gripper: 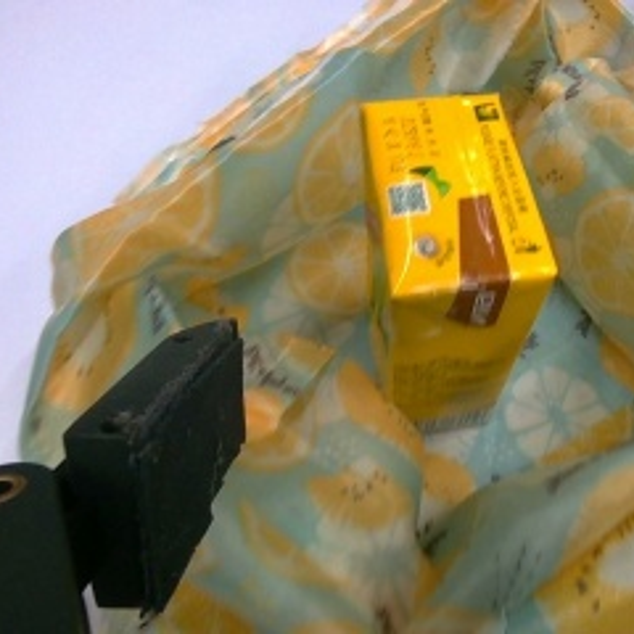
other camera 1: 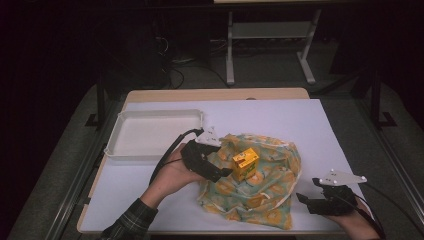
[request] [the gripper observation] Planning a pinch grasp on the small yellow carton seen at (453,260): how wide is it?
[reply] roughly 3.9 centimeters
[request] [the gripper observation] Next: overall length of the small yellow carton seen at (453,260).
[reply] roughly 10.0 centimeters
